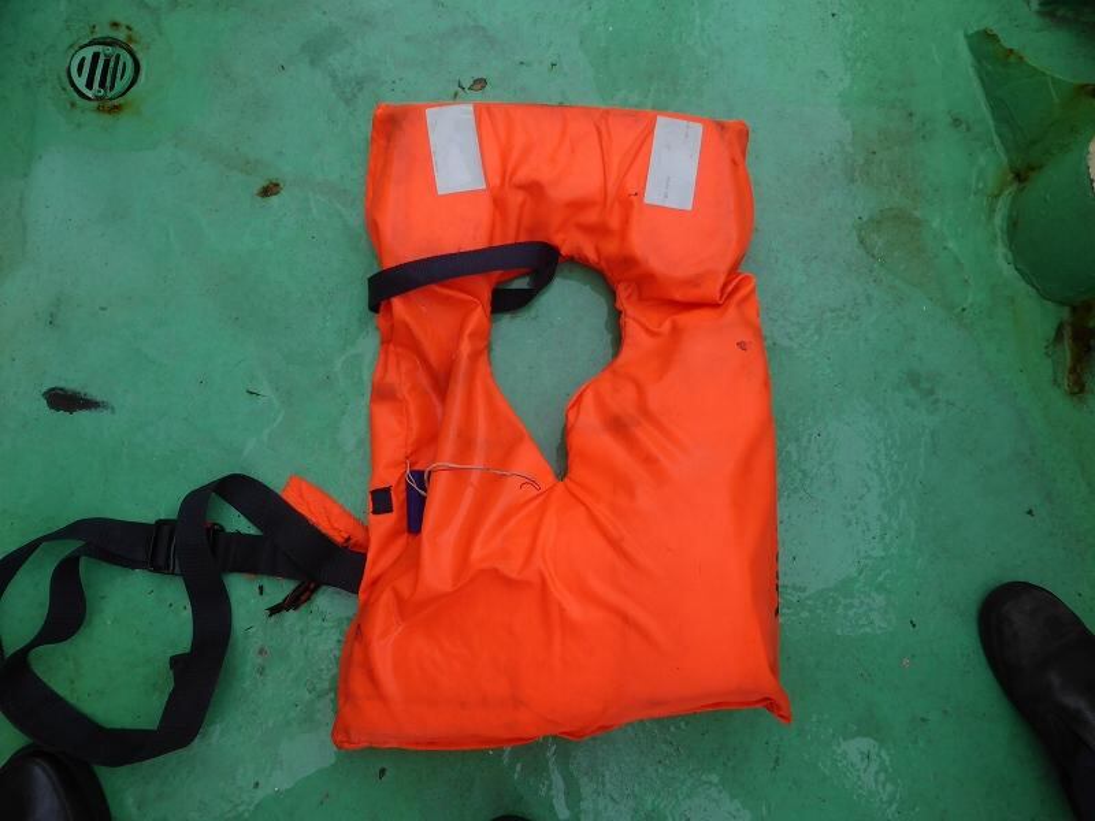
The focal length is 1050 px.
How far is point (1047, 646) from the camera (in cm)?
109.6
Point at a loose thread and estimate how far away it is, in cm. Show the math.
Pixel: (466, 468)
Endpoints: (407, 475), (534, 476)
Span in the image = sqrt((534 - 407)**2 + (476 - 475)**2) = 127 px
Actual span ~ 12.0 cm
Distance = focal length * actual span / span in the image = 1050 * 12.0 / 127 = 99.2 cm
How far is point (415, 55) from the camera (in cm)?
120.3
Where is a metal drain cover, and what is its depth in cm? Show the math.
Pixel: (103, 69)
Endpoints: (69, 78), (136, 60)
Span in the image = sqrt((136 - 69)**2 + (78 - 60)**2) = 69 px
Actual span ~ 7.8 cm
Distance = focal length * actual span / span in the image = 1050 * 7.8 / 69 = 118.7 cm
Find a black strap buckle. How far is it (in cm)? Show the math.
Pixel: (167, 546)
Endpoints: (148, 560), (215, 523)
Span in the image = sqrt((215 - 148)**2 + (560 - 523)**2) = 77 px
Actual span ~ 7.8 cm
Distance = focal length * actual span / span in the image = 1050 * 7.8 / 77 = 106.4 cm
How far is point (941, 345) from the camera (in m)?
1.186
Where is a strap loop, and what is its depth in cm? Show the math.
Pixel: (468, 267)
Endpoints: (368, 282), (557, 264)
Span in the image = sqrt((557 - 368)**2 + (282 - 264)**2) = 190 px
Actual span ~ 18.7 cm
Distance = focal length * actual span / span in the image = 1050 * 18.7 / 190 = 103.3 cm
